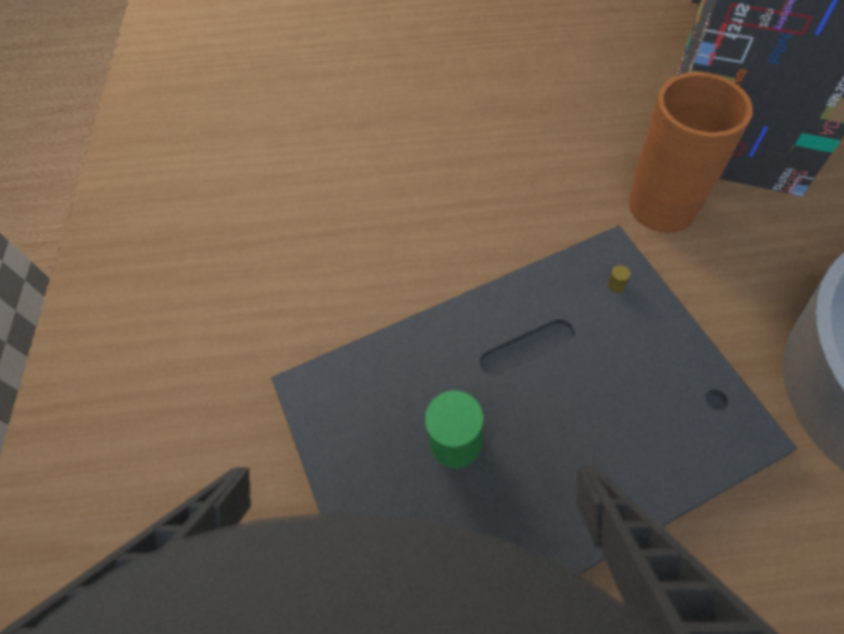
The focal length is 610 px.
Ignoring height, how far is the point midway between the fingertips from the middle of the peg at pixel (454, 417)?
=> 3.1 cm
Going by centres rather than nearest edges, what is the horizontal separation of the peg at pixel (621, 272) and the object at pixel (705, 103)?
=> 5.6 cm
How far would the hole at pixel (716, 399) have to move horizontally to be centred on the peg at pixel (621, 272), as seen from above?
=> 5.8 cm
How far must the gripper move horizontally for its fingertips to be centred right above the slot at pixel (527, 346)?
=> 7.6 cm
